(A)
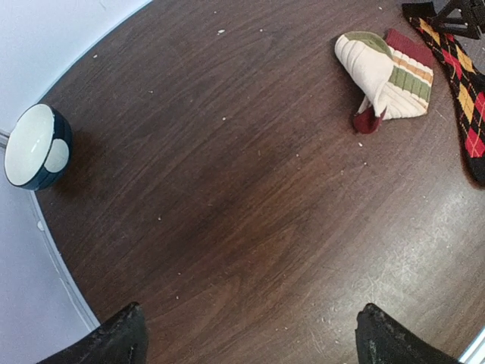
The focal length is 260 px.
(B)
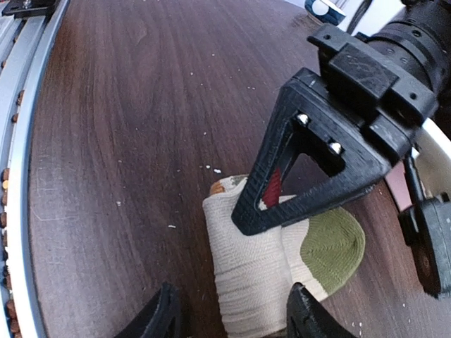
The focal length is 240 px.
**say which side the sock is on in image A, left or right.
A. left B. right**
B

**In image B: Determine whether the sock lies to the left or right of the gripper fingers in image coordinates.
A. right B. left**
A

